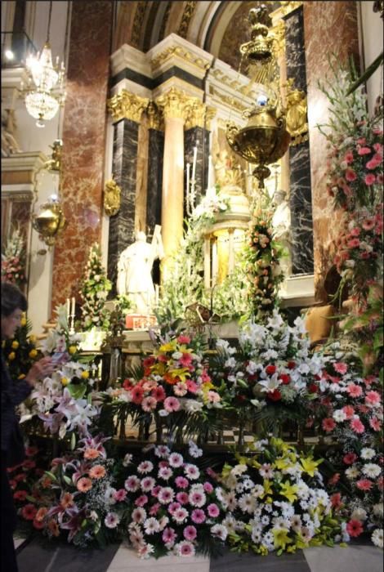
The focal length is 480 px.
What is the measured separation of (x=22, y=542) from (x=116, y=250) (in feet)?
26.4

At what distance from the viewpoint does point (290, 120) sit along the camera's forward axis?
25.1ft

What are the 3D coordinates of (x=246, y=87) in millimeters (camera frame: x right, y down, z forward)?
(1355, -4940, 12031)

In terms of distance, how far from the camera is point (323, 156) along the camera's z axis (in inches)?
253

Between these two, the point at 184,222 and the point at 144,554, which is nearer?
the point at 144,554

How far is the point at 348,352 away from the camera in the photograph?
3.65m

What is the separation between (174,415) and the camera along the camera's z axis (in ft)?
10.6

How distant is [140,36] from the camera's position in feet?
38.4

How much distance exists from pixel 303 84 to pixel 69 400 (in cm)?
649

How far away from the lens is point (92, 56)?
38.2ft

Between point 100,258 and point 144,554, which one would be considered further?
point 100,258

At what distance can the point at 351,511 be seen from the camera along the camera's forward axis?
3027 millimetres

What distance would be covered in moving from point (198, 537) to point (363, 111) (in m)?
3.21

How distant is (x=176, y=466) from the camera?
122 inches

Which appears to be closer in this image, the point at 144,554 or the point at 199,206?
the point at 144,554

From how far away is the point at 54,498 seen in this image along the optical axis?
3221 mm

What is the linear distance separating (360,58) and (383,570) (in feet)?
18.8

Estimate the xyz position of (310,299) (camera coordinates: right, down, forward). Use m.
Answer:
(1.76, 0.20, 7.20)

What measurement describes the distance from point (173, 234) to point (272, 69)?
3867mm

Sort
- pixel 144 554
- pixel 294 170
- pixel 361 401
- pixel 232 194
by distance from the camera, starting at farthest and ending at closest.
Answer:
pixel 232 194 → pixel 294 170 → pixel 361 401 → pixel 144 554

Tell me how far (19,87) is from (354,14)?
36.1 ft

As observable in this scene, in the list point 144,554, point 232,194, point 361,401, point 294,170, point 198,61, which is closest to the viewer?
point 144,554

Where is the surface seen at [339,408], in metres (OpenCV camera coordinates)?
(1.02, 0.84, 3.33)
